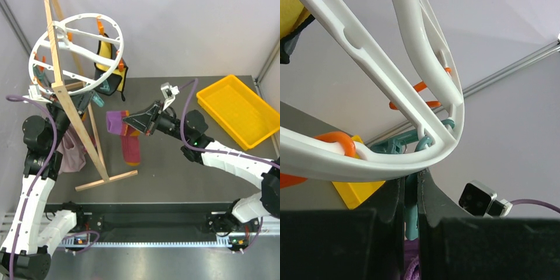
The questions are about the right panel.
Along the camera's viewing axis, pixel 360,126 is 97.8 cm out.
From where the picture was taken, pixel 462,135 is about 97.9 cm away.
Pixel 446,62 has a depth from the camera of 18.0 cm.
Pixel 293,171 is at a depth of 7.1 cm.
